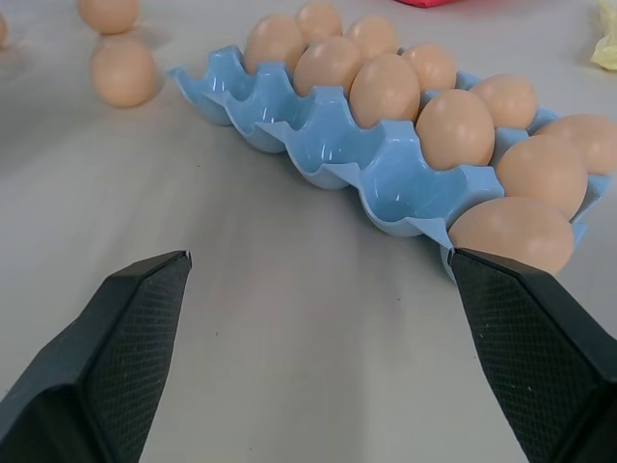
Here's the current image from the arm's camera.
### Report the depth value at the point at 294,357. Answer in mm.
138 mm

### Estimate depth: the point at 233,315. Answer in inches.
5.8 in

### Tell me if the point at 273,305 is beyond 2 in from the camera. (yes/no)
yes

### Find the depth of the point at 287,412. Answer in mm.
127 mm

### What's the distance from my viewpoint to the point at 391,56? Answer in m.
0.203 m

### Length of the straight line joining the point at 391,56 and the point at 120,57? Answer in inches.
6.5 in

